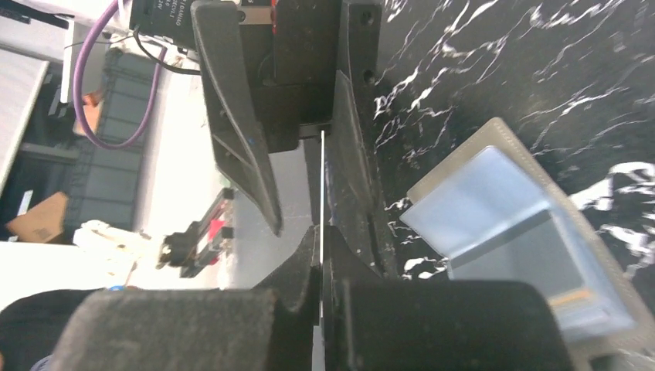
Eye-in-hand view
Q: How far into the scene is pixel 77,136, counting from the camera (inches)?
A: Close to 94.6 inches.
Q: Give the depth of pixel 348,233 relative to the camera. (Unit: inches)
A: Somewhere near 16.9 inches.
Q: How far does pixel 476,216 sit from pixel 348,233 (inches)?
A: Looks like 7.9 inches.
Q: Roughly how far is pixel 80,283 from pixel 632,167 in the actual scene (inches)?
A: My estimate is 95.2 inches.
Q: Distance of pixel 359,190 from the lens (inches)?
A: I'd estimate 8.1 inches.
